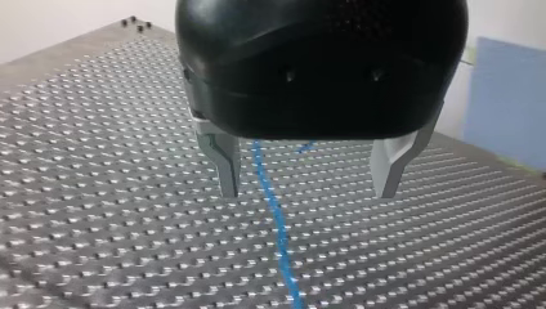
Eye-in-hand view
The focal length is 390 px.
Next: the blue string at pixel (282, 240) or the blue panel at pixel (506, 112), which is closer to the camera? The blue string is in front.
